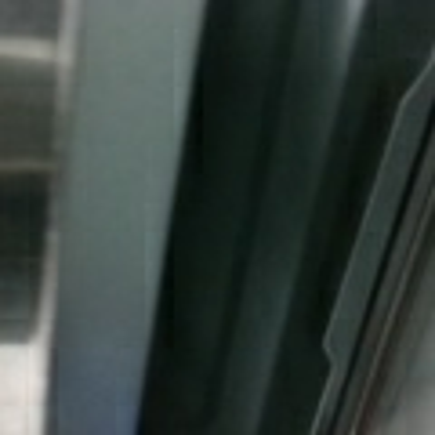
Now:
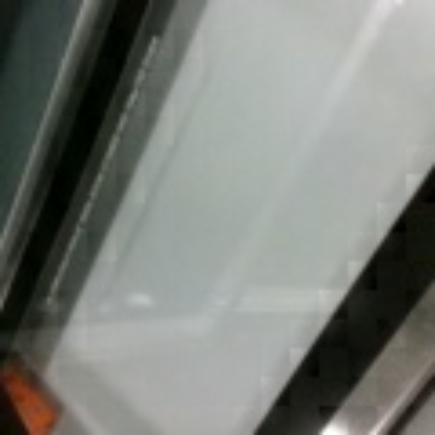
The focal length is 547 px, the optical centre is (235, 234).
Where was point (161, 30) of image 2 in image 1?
out of view
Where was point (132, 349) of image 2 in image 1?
out of view
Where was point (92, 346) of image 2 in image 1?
out of view
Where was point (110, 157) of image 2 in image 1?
out of view
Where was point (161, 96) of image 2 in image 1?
out of view
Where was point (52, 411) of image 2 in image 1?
out of view
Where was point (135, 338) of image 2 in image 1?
out of view
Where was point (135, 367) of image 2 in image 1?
out of view
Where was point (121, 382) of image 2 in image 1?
out of view
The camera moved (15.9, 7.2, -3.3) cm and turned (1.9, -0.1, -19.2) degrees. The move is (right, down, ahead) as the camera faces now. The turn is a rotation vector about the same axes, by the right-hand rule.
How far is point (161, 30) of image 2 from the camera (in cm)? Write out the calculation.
Same point in image 1: out of view, so can't triangulate
Depth by eye ≈ 24.3 cm
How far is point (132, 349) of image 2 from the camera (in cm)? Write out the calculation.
Same point in image 1: out of view, so can't triangulate
Depth by eye ≈ 27.0 cm
